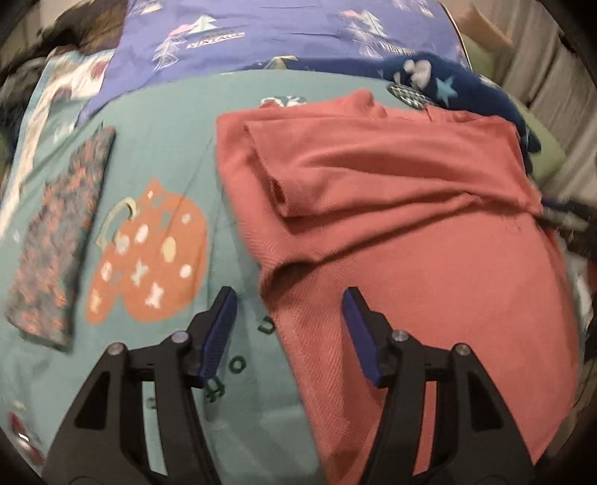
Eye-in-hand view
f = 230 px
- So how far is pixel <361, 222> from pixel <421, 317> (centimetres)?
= 7
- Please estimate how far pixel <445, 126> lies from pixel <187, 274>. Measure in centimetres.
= 32
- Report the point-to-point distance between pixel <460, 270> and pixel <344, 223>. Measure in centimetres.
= 9
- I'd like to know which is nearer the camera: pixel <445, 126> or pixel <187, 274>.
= pixel <187, 274>
